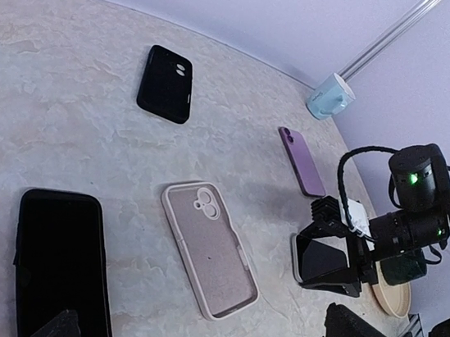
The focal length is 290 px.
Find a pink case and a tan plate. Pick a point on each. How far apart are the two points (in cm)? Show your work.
Pink case: at (208, 241), depth ≈ 31.6 cm
Tan plate: at (396, 298), depth ≈ 50.2 cm
Difference in the image plane ≈ 46.5 cm
Depth difference = 50.2 - 31.6 = 18.6 cm
Total distance = √(difference in the image plane² + depth difference²) = √(46.5² + 18.6²) = 50.1 cm
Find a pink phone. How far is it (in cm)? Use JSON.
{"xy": [311, 187], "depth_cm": 49.1}
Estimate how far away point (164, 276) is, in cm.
26.9
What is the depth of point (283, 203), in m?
0.429
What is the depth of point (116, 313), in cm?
22.6
